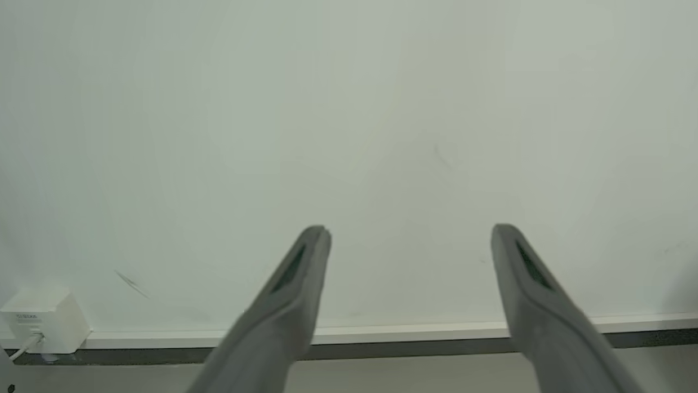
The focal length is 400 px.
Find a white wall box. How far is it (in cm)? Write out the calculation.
Location: (42, 319)
Opposite edges: (27, 288), (64, 353)
Size in the image = √((64 - 27)² + (353 - 288)²) = 75 px
Real size ≈ 11.4 cm
Depth = focal length · real size / size in the image = 400 · 11.4 / 75 = 60.8 cm
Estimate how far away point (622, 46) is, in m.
0.46
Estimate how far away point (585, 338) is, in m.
0.07
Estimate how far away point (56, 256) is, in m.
0.56
